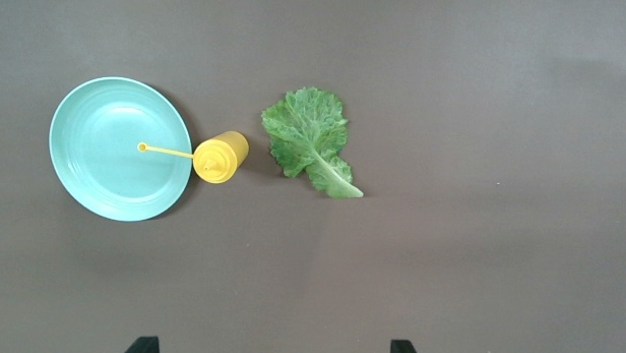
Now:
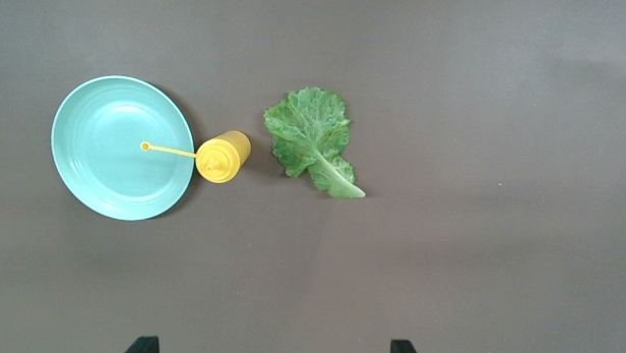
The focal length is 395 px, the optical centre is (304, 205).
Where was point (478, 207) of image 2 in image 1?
[476, 206]
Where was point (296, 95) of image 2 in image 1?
[293, 95]
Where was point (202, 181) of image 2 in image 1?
[200, 182]
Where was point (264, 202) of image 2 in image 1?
[262, 203]
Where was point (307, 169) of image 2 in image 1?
[305, 169]
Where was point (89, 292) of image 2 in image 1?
[88, 293]
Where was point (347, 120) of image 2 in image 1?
[344, 120]
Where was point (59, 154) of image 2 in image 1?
[57, 155]
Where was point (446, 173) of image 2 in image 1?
[444, 172]
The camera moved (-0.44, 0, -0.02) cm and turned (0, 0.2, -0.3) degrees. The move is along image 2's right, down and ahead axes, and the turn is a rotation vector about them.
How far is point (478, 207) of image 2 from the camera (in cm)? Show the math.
In image 1: (476, 206)
Lens distortion: small
With the camera's turn undone = (476, 206) rotated by (0, -0.2, 0.3) degrees = (474, 207)
Disparity in x = 474 - 478 = -4 px, too small to triangulate
Estimated depth ≈ 58.0 cm
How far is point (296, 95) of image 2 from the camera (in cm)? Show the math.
In image 1: (293, 95)
Lens distortion: small
With the camera's turn undone = (293, 95) rotated by (0, -0.2, 0.3) degrees = (292, 95)
Disparity in x = 292 - 296 = -4 px, too small to triangulate
Estimated depth ≈ 53.5 cm
